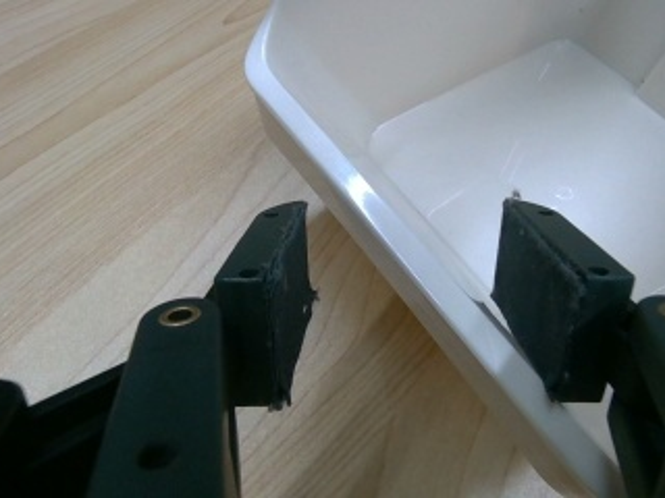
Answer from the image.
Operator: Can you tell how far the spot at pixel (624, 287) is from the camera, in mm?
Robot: 68 millimeters
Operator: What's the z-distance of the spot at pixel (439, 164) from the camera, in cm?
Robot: 17.0 centimeters
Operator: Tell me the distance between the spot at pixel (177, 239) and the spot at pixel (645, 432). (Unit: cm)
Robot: 14.0 centimeters
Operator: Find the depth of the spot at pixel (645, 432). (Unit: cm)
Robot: 6.4 centimeters
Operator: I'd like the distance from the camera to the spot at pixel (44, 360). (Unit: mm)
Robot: 138 millimeters
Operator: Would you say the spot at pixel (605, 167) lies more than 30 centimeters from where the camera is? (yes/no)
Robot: no
